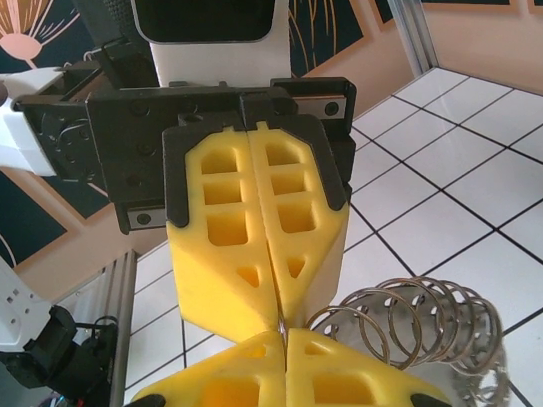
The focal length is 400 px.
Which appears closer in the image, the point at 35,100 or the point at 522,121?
the point at 35,100

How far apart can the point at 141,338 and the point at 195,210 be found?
0.562 meters

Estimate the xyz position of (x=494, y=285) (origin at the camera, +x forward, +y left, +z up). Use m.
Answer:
(0.374, -0.215, -0.079)

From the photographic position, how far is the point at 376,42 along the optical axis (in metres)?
0.770

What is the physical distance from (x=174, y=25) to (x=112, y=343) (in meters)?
0.600

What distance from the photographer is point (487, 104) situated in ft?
1.921

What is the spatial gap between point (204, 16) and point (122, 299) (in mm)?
675

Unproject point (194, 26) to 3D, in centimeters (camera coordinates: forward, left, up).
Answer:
(12.1, 2.3, 5.4)

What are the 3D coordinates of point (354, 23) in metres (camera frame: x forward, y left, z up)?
(0.746, -0.157, 0.341)

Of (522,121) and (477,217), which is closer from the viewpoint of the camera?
(477,217)

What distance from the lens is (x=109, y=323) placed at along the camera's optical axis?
0.665 metres

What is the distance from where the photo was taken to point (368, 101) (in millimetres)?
820

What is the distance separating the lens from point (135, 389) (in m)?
0.524

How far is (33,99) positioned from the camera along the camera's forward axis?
0.245 m

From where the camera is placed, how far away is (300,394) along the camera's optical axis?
63mm

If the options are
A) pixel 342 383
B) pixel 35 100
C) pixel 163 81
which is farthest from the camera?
pixel 35 100

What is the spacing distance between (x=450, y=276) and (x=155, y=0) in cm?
39.0

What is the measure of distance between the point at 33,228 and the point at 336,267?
2.694 feet

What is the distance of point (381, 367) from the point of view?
71mm

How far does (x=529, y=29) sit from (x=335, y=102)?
52.2cm

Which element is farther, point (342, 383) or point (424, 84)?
point (424, 84)

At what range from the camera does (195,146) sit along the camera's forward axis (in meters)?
0.120

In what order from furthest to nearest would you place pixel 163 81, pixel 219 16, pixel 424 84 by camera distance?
1. pixel 424 84
2. pixel 163 81
3. pixel 219 16
